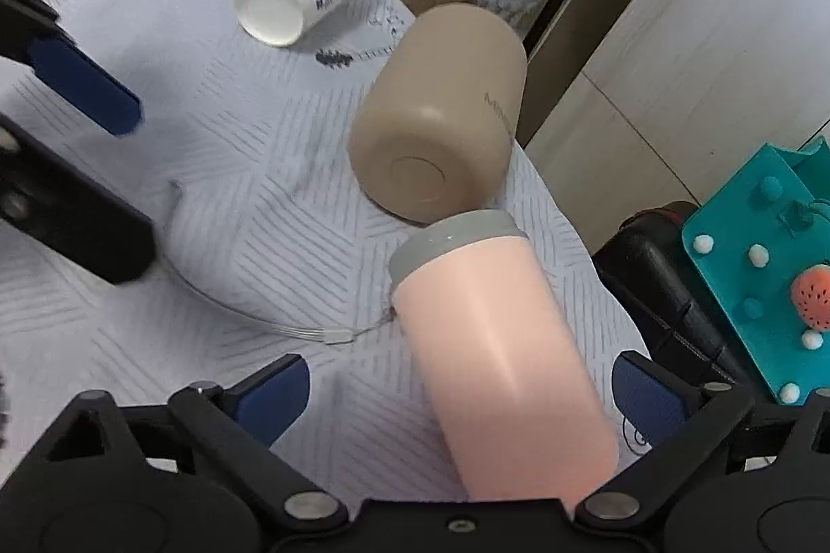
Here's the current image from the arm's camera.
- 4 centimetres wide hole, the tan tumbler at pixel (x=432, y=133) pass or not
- no
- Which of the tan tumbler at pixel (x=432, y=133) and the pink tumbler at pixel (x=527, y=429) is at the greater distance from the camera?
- the tan tumbler
